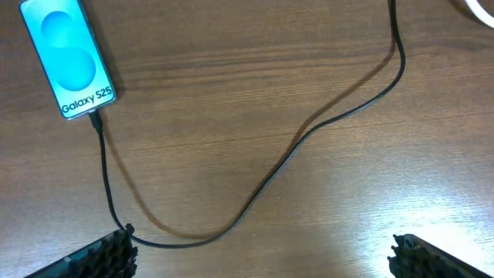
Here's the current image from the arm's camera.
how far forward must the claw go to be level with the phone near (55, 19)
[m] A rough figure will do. around 0.27 m
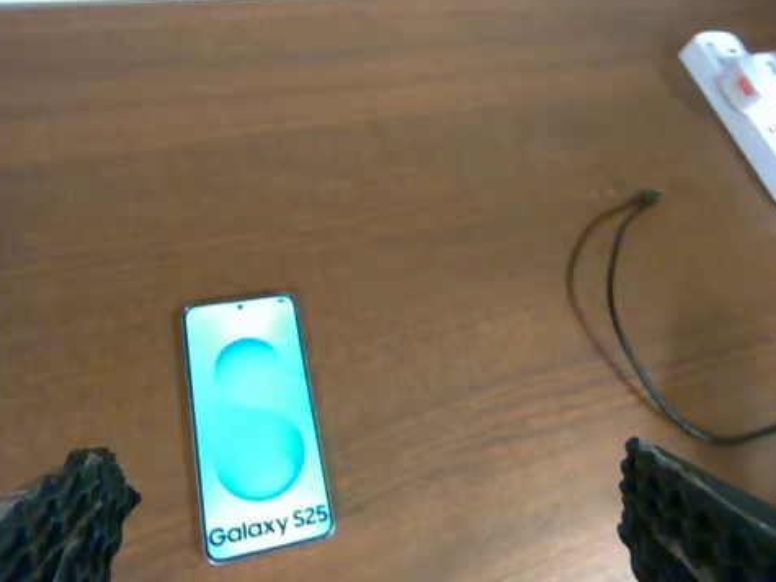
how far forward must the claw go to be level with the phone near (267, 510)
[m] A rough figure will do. around 0.14 m
